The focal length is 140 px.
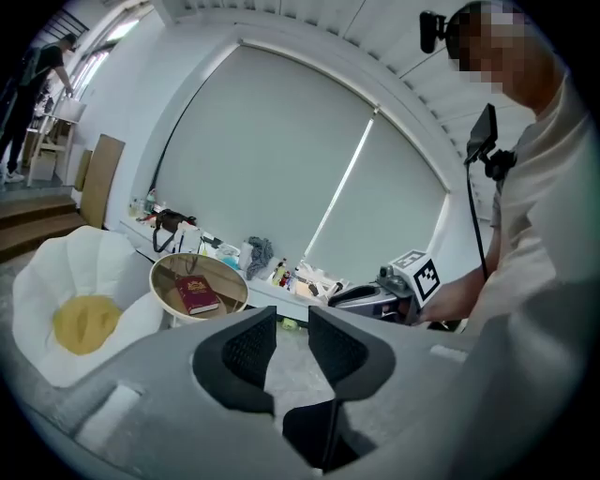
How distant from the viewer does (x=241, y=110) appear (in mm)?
1011

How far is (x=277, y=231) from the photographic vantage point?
4.267 feet

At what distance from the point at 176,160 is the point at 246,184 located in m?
0.786

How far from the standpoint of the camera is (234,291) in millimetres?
977

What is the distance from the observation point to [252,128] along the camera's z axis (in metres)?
1.071

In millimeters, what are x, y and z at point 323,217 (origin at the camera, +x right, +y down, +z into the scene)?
(238, -188, 1339)

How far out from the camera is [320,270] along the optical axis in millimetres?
1479

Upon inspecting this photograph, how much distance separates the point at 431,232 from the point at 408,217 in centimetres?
67.7

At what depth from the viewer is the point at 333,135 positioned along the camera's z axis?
117.8cm

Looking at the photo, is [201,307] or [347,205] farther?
[347,205]

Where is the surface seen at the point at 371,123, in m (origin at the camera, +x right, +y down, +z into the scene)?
(0.798, -1.259, 1.209)

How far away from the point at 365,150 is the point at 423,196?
107.8cm

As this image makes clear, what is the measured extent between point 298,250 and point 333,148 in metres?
1.047

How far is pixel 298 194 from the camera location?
125.7 cm

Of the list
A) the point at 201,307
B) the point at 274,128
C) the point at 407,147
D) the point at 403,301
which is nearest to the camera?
the point at 403,301

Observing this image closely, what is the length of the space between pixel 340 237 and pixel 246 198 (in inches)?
38.89

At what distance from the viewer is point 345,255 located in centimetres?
146.5

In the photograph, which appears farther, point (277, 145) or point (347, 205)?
point (347, 205)

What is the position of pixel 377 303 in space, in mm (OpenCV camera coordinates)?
(122, 103, 193)

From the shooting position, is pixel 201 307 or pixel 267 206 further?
pixel 267 206

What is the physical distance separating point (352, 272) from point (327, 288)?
341mm

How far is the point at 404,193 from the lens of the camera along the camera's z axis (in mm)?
1445

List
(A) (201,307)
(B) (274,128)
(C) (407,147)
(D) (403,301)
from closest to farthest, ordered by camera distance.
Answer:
1. (D) (403,301)
2. (A) (201,307)
3. (B) (274,128)
4. (C) (407,147)
